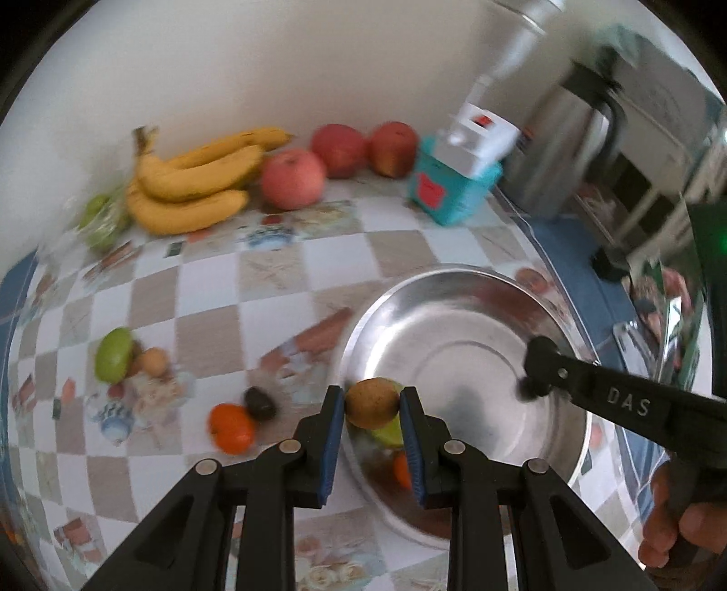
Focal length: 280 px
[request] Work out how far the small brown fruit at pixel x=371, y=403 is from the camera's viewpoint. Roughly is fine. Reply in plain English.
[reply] From the lens, the small brown fruit at pixel x=371, y=403 is about 12 cm away.
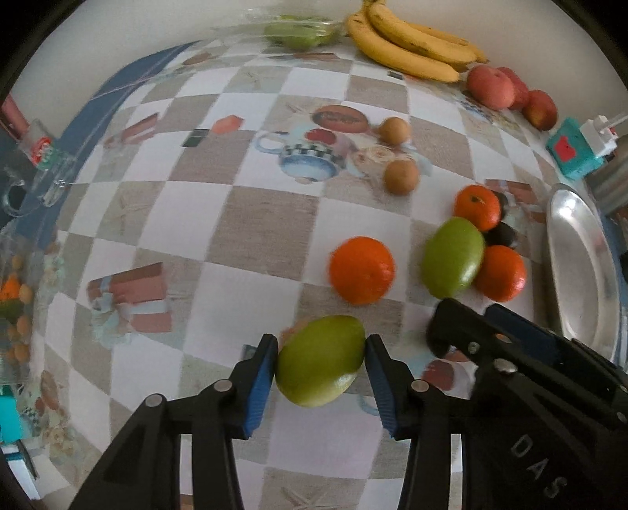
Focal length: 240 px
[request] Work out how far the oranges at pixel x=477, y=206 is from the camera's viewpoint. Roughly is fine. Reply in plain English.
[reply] From the lens, the oranges at pixel x=477, y=206 is about 14 cm away.
